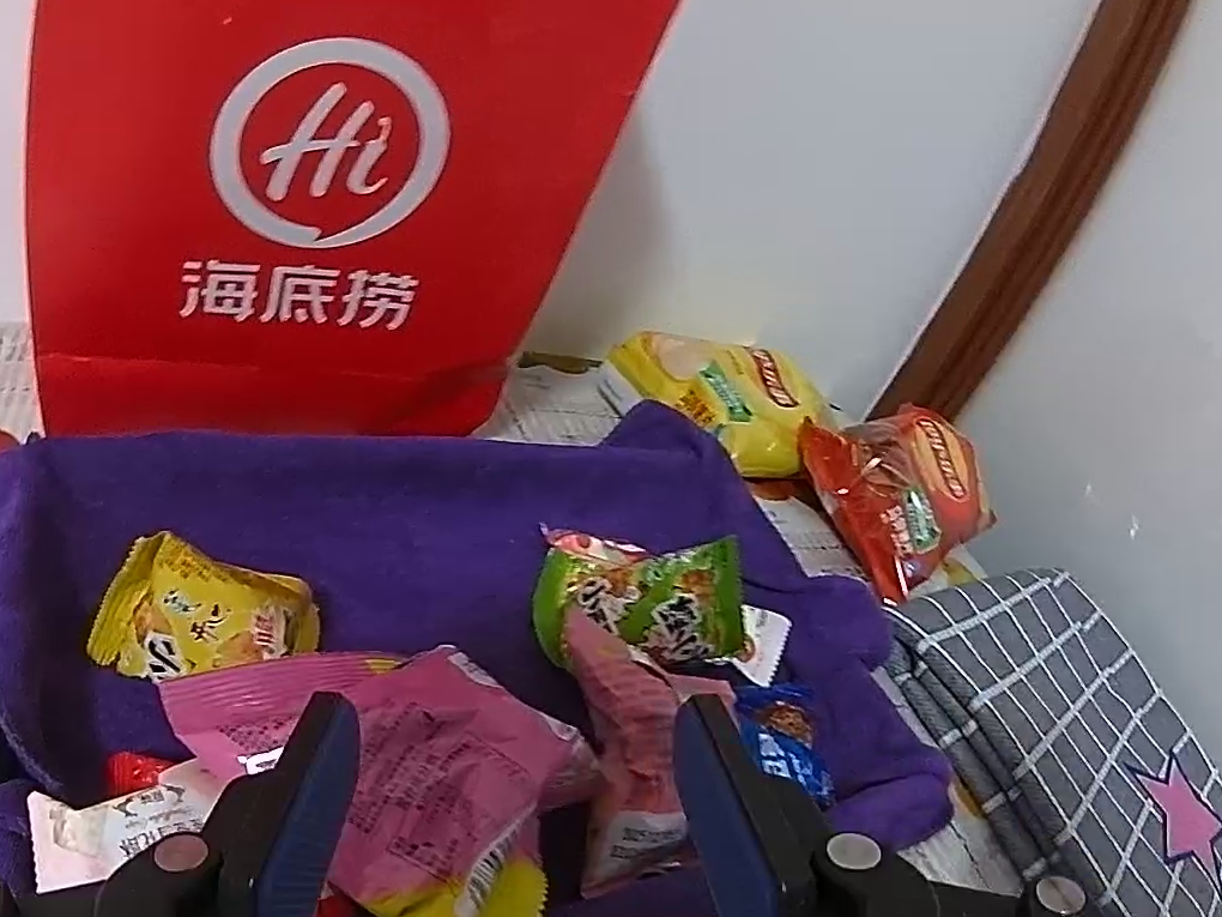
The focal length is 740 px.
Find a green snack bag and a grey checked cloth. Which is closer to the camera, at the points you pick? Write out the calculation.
Green snack bag: pixel (671, 607), depth ~ 26.6 cm
Grey checked cloth: pixel (1090, 779), depth ~ 30.1 cm
Depths: 26.6 < 30.1
Closer: green snack bag
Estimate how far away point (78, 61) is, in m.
0.174
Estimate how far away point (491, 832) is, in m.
0.162
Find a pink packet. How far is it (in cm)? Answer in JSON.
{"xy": [637, 828], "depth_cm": 21.0}
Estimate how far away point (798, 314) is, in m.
0.551
